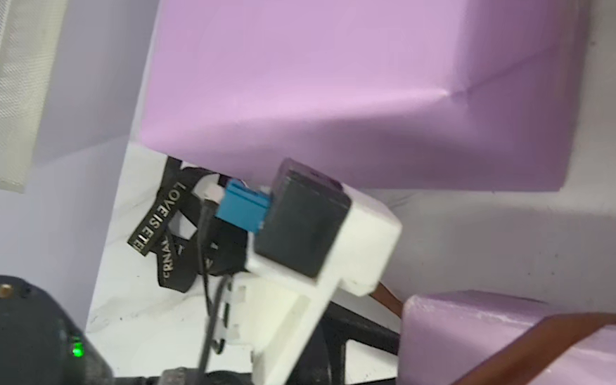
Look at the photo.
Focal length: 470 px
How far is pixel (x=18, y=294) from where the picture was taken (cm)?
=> 13.6 centimetres.
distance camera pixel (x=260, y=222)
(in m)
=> 0.169 metres.
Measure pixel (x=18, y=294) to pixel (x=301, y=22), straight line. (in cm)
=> 16.4 centimetres.
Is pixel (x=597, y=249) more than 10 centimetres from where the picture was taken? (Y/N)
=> Y.
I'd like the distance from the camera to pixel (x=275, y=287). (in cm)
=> 17.8 centimetres.
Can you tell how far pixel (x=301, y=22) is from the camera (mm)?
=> 233 millimetres.
